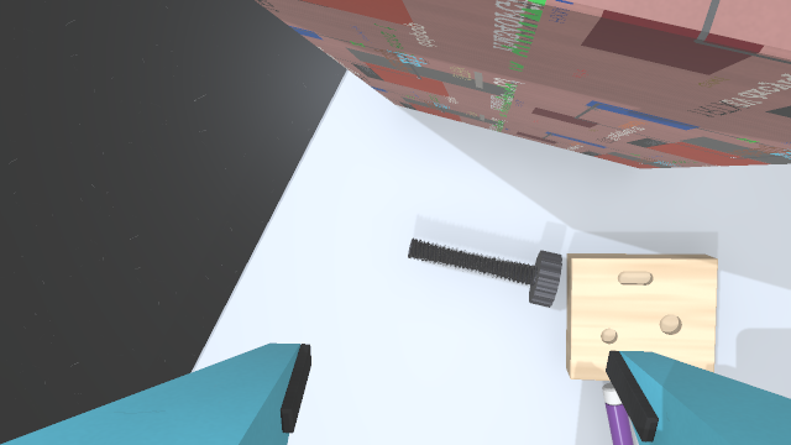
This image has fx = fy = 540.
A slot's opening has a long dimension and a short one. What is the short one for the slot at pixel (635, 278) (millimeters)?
7
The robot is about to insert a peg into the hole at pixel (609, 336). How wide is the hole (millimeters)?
8
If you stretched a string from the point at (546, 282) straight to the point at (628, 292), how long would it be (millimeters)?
44
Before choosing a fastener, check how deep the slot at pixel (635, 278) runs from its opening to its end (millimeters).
5
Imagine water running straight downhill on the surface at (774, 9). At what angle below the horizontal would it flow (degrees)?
0
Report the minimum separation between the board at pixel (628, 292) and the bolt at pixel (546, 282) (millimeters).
5
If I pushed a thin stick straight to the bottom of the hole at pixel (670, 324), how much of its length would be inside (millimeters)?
5
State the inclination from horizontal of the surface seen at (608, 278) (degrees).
0
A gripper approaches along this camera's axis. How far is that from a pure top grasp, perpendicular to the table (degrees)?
11
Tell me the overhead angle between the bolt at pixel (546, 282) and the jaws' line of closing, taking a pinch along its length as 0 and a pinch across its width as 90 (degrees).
11
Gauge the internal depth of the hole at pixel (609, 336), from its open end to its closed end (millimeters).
4
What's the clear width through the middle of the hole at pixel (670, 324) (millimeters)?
11
